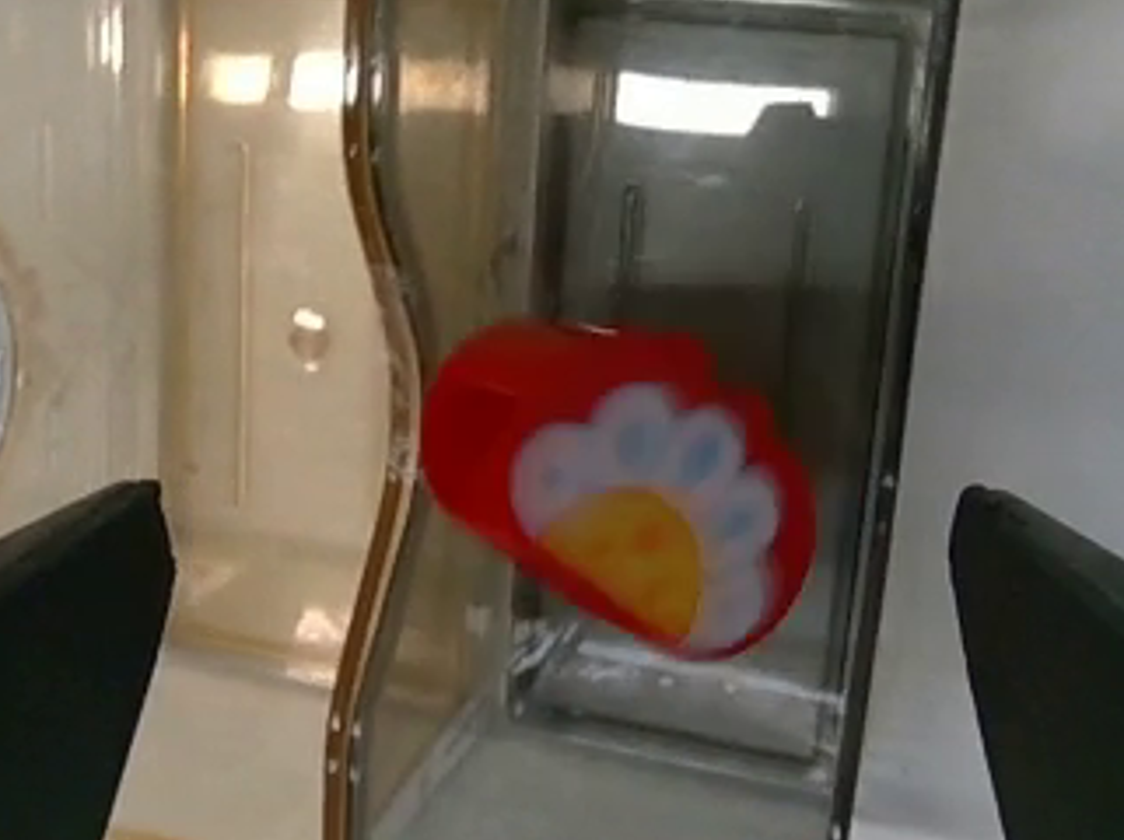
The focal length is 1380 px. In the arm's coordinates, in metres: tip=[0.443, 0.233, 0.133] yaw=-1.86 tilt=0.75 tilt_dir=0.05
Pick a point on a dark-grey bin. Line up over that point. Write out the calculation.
Dark-grey bin: at (894, 386)
Where the gripper would land: (704, 395)
Offset right in the image: about 0.025 m
Offset up in the image: about -0.004 m
Image right, in the arm's axes = (cos(yaw), sin(yaw)) = (cos(-1.86), sin(-1.86)) = (-0.285, -0.958)
Image up, in the arm's axes = (-sin(yaw), cos(yaw)) = (0.958, -0.285)
Move = offset right * image right + offset up * image up = 0.025 * (-0.285, -0.958) + (-0.004) * (0.958, -0.285) = (-0.011, -0.023) m
Target = tip + move = (0.443, 0.233) + (-0.011, -0.023) = (0.432, 0.210) m
Distance to move = sqrt((-0.011)^2 + (-0.023)^2) = 0.025 m
Already lined up (within 0.02 m)? 0.025 >= 0.02, so no
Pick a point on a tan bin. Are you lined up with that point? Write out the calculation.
Tan bin: at (211, 215)
Where the gripper would land: (704, 395)
Offset right in the image: about -0.111 m
Offset up in the image: about 0.022 m
Image right, in the arm's axes = (cos(yaw), sin(yaw)) = (cos(-1.86), sin(-1.86)) = (-0.285, -0.958)
Image up, in the arm's axes = (-sin(yaw), cos(yaw)) = (0.958, -0.285)
Move = offset right * image right + offset up * image up = -0.111 * (-0.285, -0.958) + 0.022 * (0.958, -0.285) = (0.053, 0.100) m
Target = tip + move = (0.443, 0.233) + (0.053, 0.100) = (0.496, 0.333) m
Distance to move = sqrt(0.053^2 + 0.100^2) = 0.113 m
Lined up (within 0.02 m)? 0.113 >= 0.02, so no
